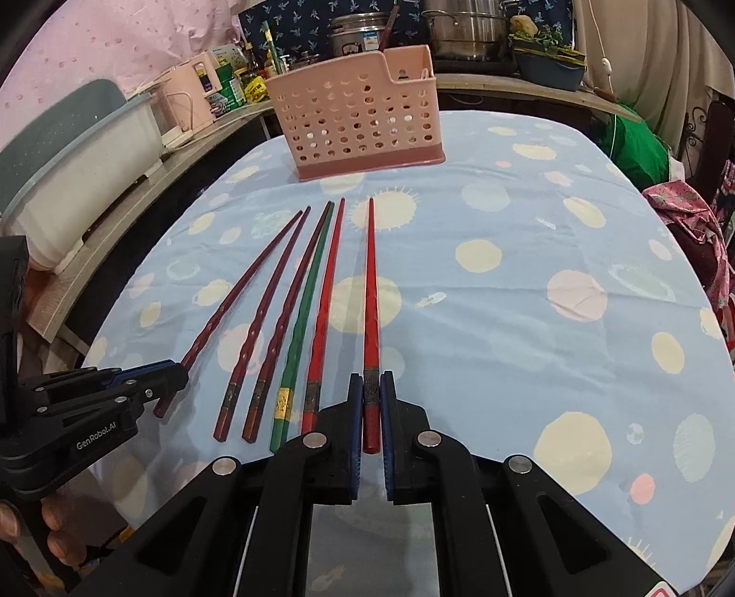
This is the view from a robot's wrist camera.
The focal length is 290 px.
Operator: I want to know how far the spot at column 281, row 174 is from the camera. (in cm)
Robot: 39.0 centimetres
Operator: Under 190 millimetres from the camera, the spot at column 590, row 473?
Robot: yes
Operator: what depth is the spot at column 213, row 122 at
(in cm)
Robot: 68.4 centimetres
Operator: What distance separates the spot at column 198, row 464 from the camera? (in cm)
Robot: 14.3 centimetres
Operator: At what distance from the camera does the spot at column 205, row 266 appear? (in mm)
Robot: 278 millimetres
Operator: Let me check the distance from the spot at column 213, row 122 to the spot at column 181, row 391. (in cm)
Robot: 85.5 centimetres
